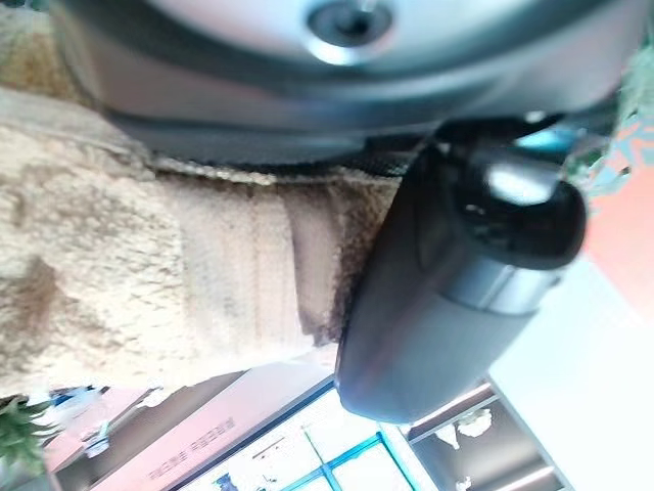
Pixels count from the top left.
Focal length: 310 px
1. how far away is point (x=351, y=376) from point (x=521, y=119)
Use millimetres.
72 mm.
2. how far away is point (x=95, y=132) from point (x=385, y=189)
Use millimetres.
68 mm.
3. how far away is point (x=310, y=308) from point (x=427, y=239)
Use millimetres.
43 mm.
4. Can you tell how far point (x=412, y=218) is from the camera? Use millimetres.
66 mm.
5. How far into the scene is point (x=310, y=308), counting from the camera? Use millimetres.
91 mm.
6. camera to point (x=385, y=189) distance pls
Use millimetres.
81 mm.
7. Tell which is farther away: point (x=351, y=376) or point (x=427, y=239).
Point (x=351, y=376).
